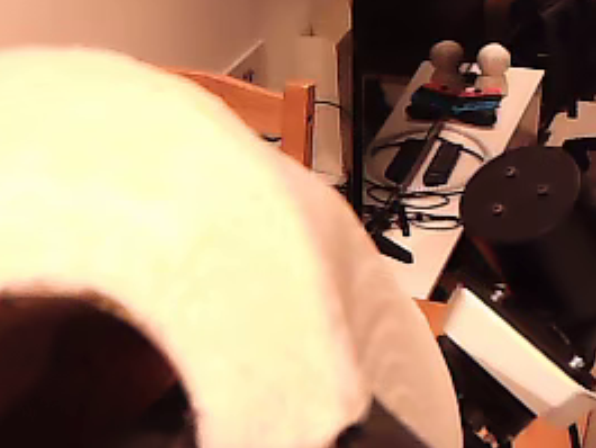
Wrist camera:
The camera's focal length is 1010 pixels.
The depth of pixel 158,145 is 103 mm.
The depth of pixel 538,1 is 2965 mm.
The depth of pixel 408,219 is 1821 mm.
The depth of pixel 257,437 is 99 mm.
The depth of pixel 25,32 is 1232 mm.
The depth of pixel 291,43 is 2013 mm.
